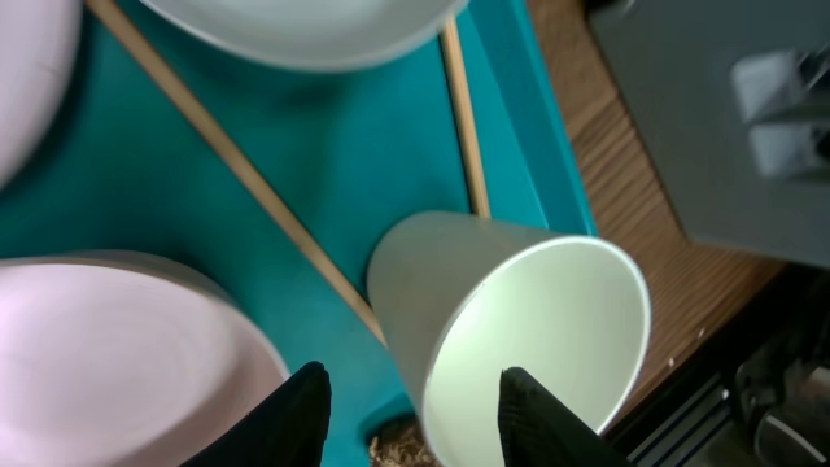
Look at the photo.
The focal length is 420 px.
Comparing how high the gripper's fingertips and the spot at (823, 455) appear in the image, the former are higher.
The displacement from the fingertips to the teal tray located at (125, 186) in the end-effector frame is 9.5 centimeters to the left, 2.6 centimeters up and 5.9 centimeters forward.
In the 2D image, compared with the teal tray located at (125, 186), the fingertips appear lower.
